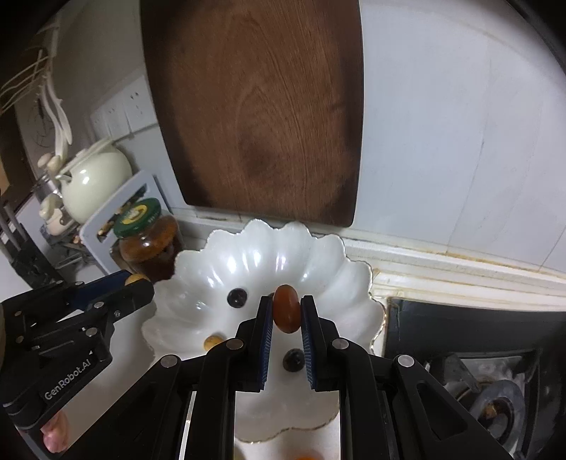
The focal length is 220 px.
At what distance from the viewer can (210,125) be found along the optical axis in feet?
0.725

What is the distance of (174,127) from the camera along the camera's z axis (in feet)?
0.774

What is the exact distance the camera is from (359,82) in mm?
144

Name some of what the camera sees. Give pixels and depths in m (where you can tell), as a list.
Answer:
- stove burner (496,407)
- dark berries (236,298): 0.281 m
- reddish-brown oval fruit (287,313): 0.114 m

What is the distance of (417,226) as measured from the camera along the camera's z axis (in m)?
0.260

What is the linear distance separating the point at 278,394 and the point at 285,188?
240mm

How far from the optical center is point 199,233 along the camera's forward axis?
404mm

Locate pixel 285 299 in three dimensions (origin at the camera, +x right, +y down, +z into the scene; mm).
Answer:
(0, 32, 120)

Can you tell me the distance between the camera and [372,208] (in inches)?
10.52

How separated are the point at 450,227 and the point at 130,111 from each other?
1.757 feet

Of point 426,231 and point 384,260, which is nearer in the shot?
point 426,231

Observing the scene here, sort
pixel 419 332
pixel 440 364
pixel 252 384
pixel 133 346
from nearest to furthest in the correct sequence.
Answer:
pixel 252 384
pixel 440 364
pixel 419 332
pixel 133 346

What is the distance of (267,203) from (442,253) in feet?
0.881

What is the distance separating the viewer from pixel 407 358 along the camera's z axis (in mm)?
66

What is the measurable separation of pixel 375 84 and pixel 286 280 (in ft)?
0.907

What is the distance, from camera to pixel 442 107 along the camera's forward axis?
0.477 ft

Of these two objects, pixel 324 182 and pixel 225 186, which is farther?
pixel 225 186

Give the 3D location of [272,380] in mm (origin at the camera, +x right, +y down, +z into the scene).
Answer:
(-16, 159, 217)
